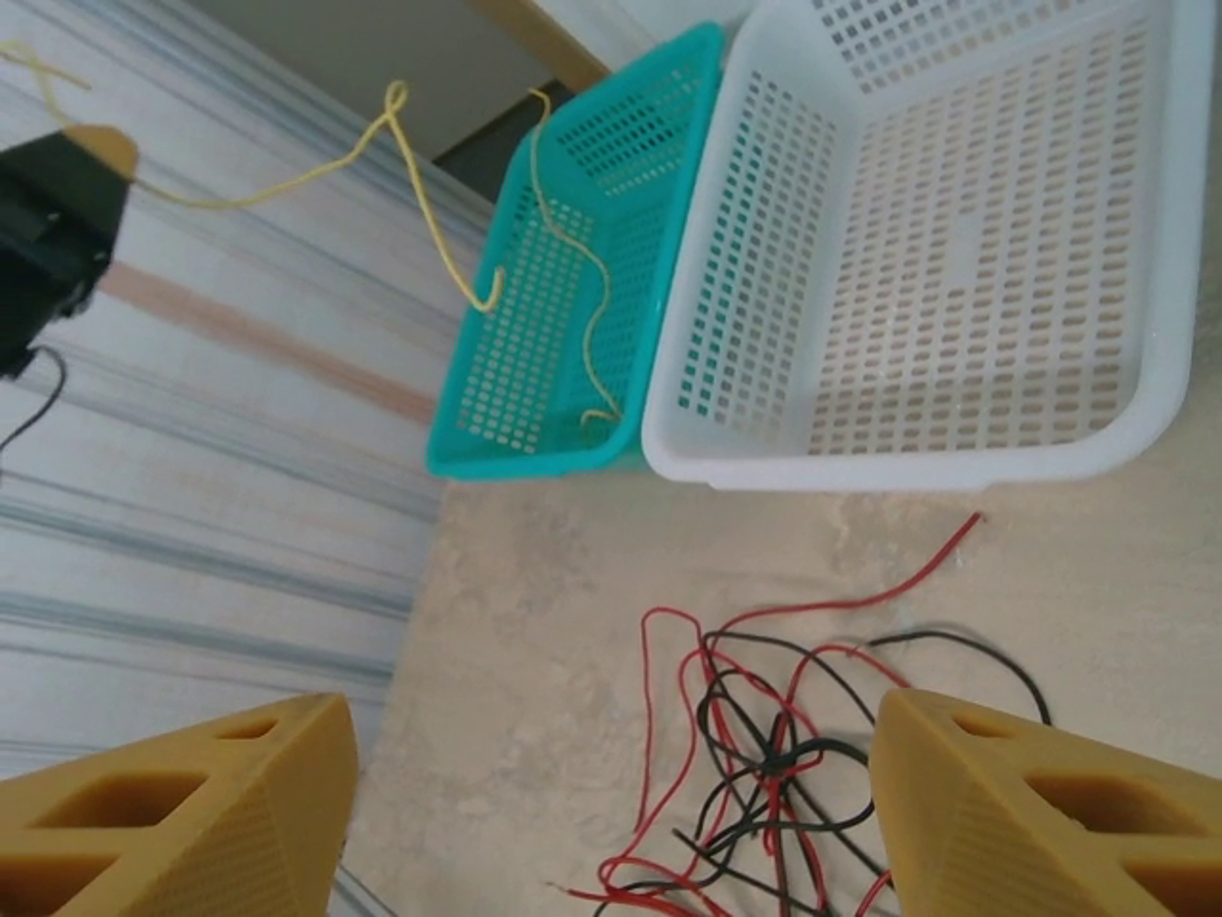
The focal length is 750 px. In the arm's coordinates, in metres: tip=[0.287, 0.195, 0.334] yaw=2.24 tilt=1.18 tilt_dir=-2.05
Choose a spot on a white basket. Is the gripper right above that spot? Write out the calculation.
White basket: pixel (936, 287)
Where the gripper would land: (1214, 851)
Gap right in the image: about -0.033 m
Gap up in the image: about 0.299 m
Image right, in the arm's axes = (cos(yaw), sin(yaw)) = (cos(2.24), sin(2.24)) = (-0.620, 0.784)
Image up, in the arm's axes = (-sin(yaw), cos(yaw)) = (-0.784, -0.620)
Move = gap right * image right + gap up * image up = -0.033 * (-0.620, 0.784) + 0.299 * (-0.784, -0.620) = (-0.214, -0.211) m
Target = tip + move = (0.287, 0.195) + (-0.214, -0.211) = (0.073, -0.016) m
Distance to move = sqrt((-0.214)^2 + (-0.211)^2) = 0.301 m
Lined up (within 0.02 m)? 0.301 >= 0.02, so no
